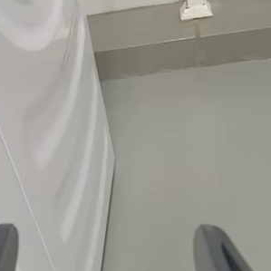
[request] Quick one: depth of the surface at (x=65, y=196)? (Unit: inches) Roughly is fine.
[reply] 18 inches
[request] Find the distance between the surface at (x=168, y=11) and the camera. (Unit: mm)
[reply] 1233 millimetres
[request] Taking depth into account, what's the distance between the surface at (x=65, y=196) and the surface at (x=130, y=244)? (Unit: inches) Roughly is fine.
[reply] 9 inches
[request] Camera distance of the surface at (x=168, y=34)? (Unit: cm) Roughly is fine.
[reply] 112 centimetres
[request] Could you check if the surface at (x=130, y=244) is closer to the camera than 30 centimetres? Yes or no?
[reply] no
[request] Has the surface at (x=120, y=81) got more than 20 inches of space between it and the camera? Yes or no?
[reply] yes
